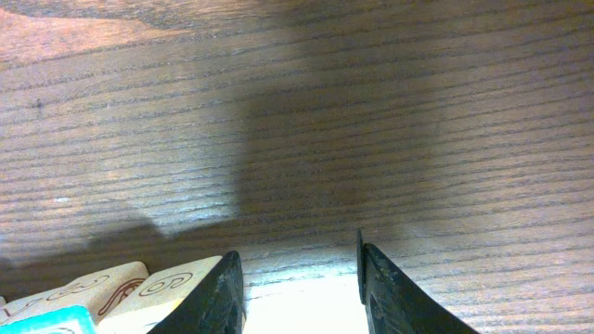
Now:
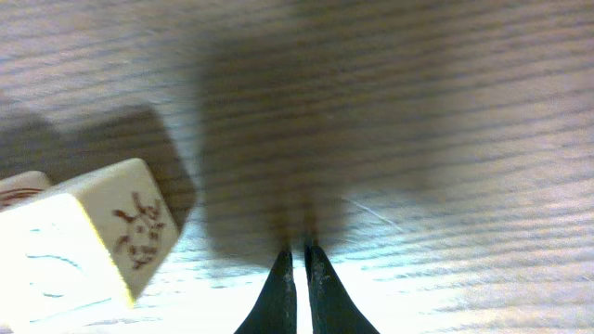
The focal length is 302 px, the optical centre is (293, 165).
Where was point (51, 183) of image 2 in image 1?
[150, 271]
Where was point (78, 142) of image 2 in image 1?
[177, 240]
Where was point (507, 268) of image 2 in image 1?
out of view
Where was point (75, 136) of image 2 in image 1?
[176, 236]
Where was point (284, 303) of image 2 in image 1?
on the gripper
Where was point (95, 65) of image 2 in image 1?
[200, 183]
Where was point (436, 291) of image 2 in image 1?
out of view
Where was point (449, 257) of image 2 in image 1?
out of view
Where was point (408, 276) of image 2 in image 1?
out of view
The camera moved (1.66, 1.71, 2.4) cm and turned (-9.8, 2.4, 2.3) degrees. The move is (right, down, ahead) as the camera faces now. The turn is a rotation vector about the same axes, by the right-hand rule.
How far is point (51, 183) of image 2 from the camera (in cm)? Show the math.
Match in image 1: (150, 271)
Lens distortion: small
Corrected for the turn = (150, 271) rotated by (9.8, -2.4, -2.3) degrees = (144, 223)
Disparity in x = 144 - 51 = 93 px
Pixels from centre = 144 - 293 = -149 px
Depth = (focal length * move right - pixels from centre * move ahead) / disparity = (302 * 1.66 - (-149) * 2.4) / 93 = (501.32 - (-357.6)) / 93 = 858.92 / 93 = 9.2 cm
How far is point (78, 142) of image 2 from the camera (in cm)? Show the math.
Match in image 1: (177, 240)
Lens distortion: small
Corrected for the turn = (177, 240) rotated by (9.8, -2.4, -2.3) degrees = (168, 192)
Disparity in x = 168 - 78 = 90 px
Pixels from centre = 168 - 293 = -125 px
Depth = (focal length * move right - pixels from centre * move ahead) / disparity = (302 * 1.66 - (-125) * 2.4) / 90 = (501.32 - (-300)) / 90 = 801.32 / 90 = 8.9 cm
